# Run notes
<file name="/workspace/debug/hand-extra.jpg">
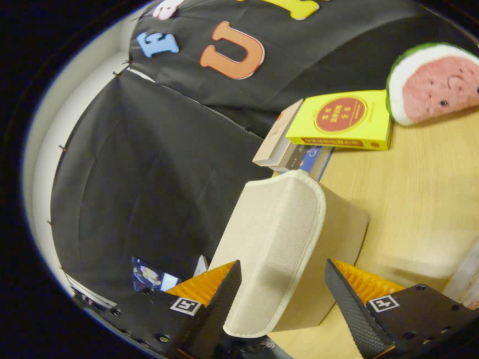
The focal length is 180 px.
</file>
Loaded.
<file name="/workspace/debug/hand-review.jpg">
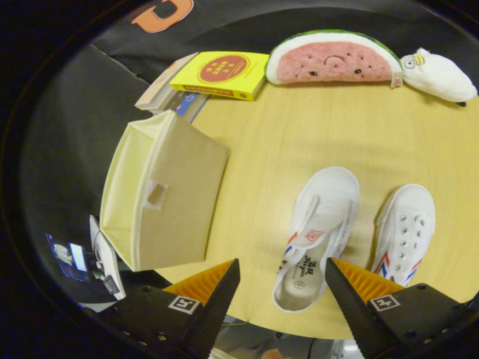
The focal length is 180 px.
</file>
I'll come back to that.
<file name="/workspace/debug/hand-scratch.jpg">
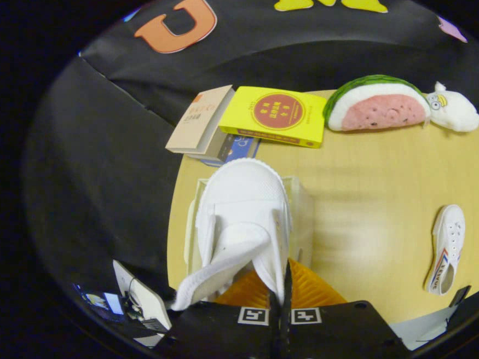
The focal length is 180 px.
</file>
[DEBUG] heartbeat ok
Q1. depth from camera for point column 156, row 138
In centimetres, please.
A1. Close to 84.2 centimetres.

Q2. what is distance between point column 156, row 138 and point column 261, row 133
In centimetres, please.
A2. The distance is about 67.6 centimetres.

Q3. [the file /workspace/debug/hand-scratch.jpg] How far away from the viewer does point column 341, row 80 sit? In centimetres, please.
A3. The camera is 45.3 centimetres from point column 341, row 80.

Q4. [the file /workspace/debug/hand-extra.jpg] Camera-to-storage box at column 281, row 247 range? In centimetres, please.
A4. Its depth is about 16.0 centimetres.

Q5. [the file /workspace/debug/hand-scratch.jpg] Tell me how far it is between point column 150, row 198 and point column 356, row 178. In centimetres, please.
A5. Somewhere around 92.8 centimetres.

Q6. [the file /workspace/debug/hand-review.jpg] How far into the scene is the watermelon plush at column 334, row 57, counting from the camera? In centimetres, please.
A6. It's about 21.3 centimetres away.

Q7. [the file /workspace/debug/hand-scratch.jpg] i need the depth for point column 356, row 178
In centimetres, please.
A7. 33.0 centimetres, roughly.

